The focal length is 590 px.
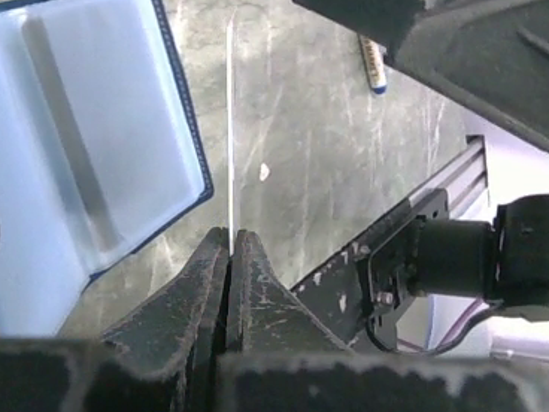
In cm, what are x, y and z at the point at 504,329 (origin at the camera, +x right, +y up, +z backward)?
(30.4, -16.2, -78.7)

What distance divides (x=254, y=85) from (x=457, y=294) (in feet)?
0.86

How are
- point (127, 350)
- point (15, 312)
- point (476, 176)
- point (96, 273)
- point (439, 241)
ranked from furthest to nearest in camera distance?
point (476, 176), point (439, 241), point (96, 273), point (15, 312), point (127, 350)

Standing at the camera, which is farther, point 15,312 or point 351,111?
point 351,111

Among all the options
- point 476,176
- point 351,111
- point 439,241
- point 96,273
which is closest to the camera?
point 96,273

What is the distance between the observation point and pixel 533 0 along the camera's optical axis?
0.15 meters

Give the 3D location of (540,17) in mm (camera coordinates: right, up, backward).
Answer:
(70, 49, -151)

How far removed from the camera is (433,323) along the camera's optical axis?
55.6 centimetres

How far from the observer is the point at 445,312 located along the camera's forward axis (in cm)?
58.2

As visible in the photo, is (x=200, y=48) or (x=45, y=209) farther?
(x=200, y=48)

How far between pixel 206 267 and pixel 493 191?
704 millimetres

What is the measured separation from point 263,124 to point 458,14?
0.19 meters

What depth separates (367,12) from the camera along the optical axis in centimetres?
21.5

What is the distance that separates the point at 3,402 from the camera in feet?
0.11

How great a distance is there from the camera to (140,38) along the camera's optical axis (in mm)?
222

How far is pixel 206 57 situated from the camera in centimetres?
27.9

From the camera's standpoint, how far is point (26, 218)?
0.17 metres

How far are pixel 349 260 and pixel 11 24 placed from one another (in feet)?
0.95

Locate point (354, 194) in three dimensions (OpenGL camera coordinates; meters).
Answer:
(0.057, 0.008, -0.421)

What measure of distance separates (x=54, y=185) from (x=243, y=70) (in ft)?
0.46

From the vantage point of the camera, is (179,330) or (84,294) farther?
(84,294)

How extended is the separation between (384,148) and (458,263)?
4.18 inches

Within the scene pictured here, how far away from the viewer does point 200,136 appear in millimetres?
277
